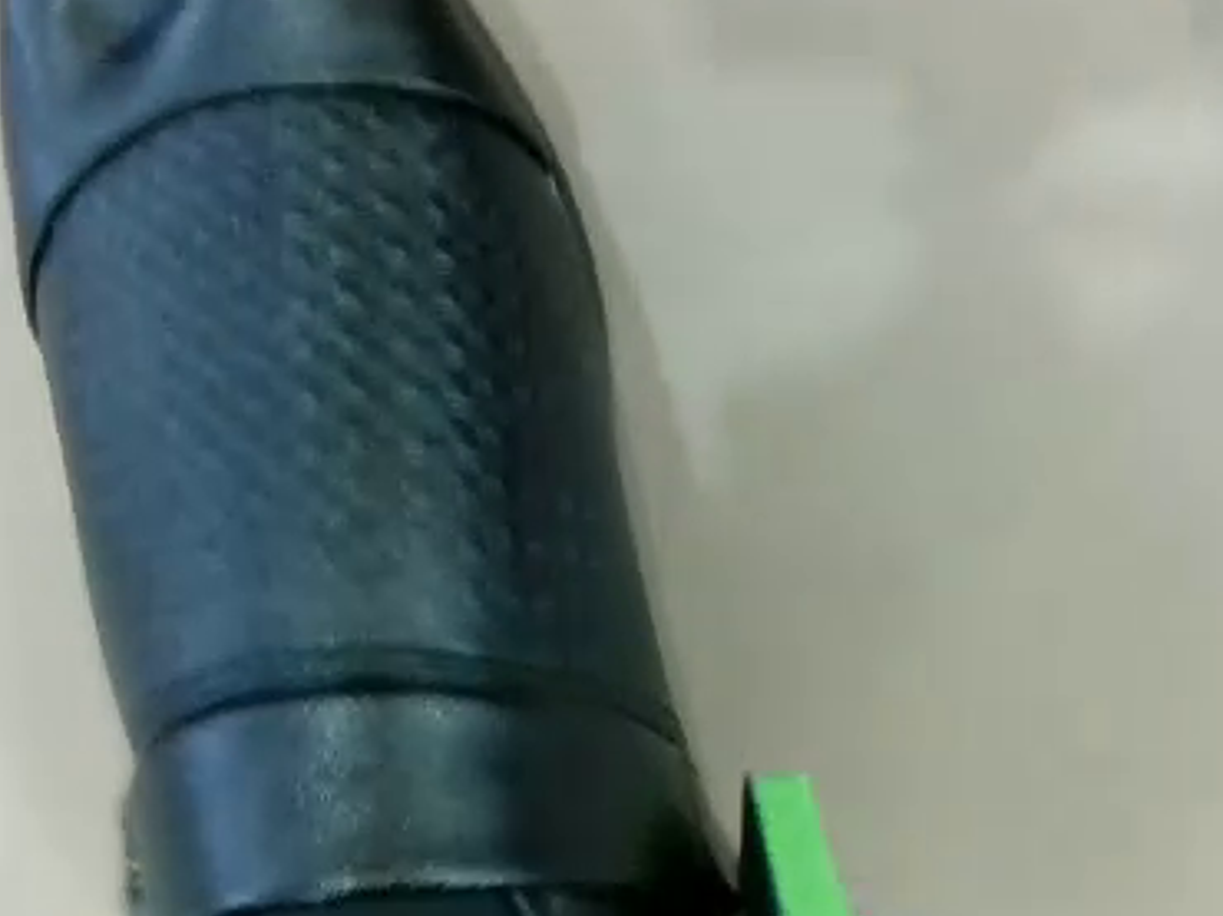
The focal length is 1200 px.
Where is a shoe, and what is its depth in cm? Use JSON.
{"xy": [428, 868], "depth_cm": 11.0}
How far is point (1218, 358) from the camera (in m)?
0.162
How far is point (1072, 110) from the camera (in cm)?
15.6
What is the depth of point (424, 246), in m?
0.141
